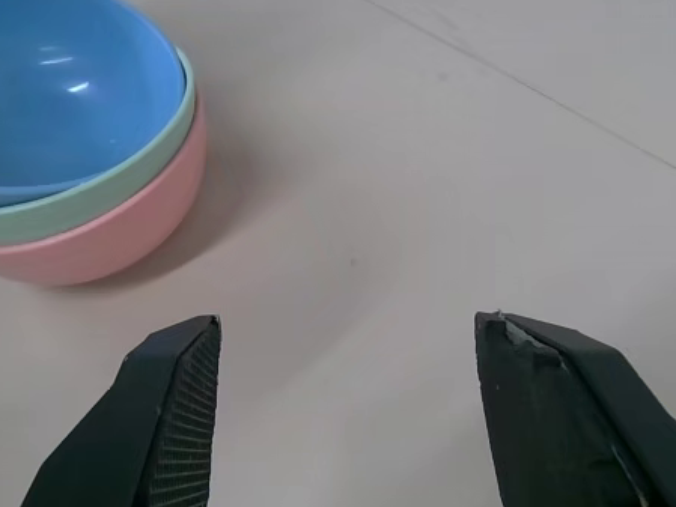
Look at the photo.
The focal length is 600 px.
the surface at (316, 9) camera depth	0.40 m
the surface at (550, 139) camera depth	0.31 m
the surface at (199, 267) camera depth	0.28 m
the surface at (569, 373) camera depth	0.07 m
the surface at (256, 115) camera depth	0.34 m
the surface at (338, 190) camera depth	0.30 m
